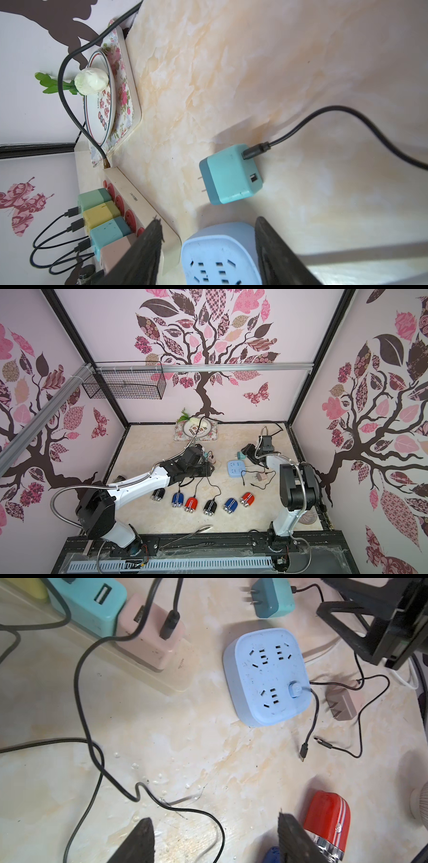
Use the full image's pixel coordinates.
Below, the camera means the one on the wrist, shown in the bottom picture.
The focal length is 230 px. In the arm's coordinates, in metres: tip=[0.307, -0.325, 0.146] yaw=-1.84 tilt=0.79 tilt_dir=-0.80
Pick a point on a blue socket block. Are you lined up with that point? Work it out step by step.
Blue socket block: at (267, 676)
Spot straight below the gripper: (147, 788)
Error right in the picture ≈ 0.117 m
Error up in the picture ≈ 0.107 m
Picture right, in the arm's axes = (cos(yaw), sin(yaw)) = (cos(-1.84), sin(-1.84)) = (-0.266, -0.964)
Picture up, in the arm's axes = (-sin(yaw), cos(yaw)) = (0.964, -0.266)
Move = error right × picture right + error up × picture up = 0.117 × (-0.266, -0.964) + 0.107 × (0.964, -0.266) = (0.072, -0.141) m
Goal = tip + move = (0.307, -0.325) + (0.072, -0.141) = (0.379, -0.466) m
Distance to move = √(0.072² + (-0.141)²) = 0.158 m
Lined up (within 0.02 m)? 0.158 ≥ 0.02, so no
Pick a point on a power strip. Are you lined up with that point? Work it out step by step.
Power strip: at (162, 679)
Spot straight below the gripper: (147, 788)
Error right in the picture ≈ 0.001 m
Error up in the picture ≈ 0.089 m
Picture right, in the arm's axes = (cos(yaw), sin(yaw)) = (cos(-1.84), sin(-1.84)) = (-0.266, -0.964)
Picture up, in the arm's axes = (-sin(yaw), cos(yaw)) = (0.964, -0.266)
Move = error right × picture right + error up × picture up = 0.001 × (-0.266, -0.964) + 0.089 × (0.964, -0.266) = (0.086, -0.025) m
Goal = tip + move = (0.307, -0.325) + (0.086, -0.025) = (0.393, -0.350) m
Distance to move = √(0.086² + (-0.025)²) = 0.090 m
Lined up (within 0.02 m)? 0.090 ≥ 0.02, so no
